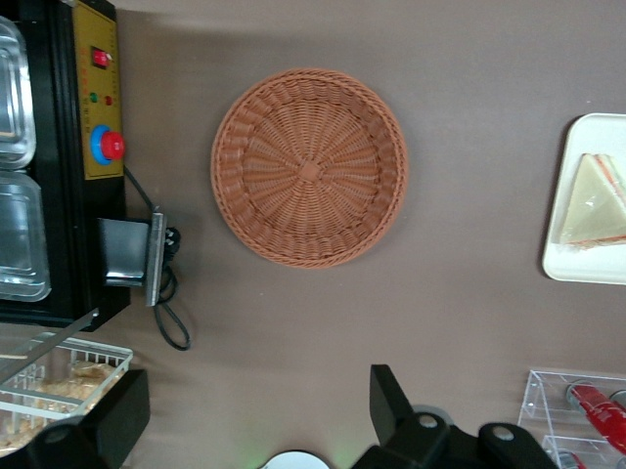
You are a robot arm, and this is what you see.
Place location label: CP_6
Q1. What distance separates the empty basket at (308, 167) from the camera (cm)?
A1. 60.2 cm

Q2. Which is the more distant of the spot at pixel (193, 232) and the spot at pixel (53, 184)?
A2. the spot at pixel (193, 232)

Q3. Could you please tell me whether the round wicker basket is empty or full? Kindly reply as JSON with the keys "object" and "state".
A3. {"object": "round wicker basket", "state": "empty"}

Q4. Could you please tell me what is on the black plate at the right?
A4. The plate is white; it holds a sandwich.

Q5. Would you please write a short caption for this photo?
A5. Robot's view of a tabletop with food items

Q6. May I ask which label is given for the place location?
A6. CP_6

